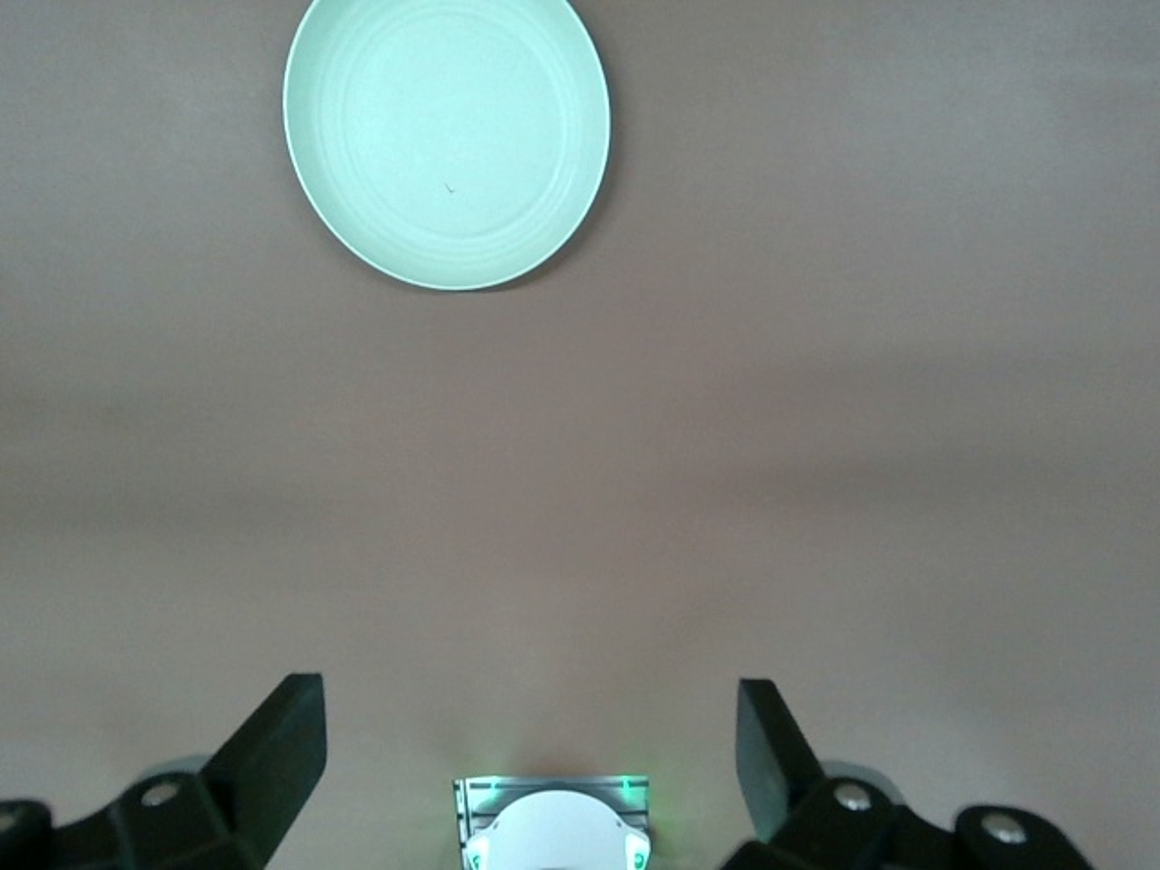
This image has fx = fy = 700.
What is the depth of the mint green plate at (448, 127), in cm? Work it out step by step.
Physical size ≈ 22.4 cm
Edges: (289, 145), (608, 145)
Size in pixels = 608 - 289 = 319 px
Depth = focal length × physical size / size in pixels = 700 × 22.4 / 319 = 49.2 cm
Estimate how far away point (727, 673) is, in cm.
66.1
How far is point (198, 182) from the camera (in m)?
0.52
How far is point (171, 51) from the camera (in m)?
0.49
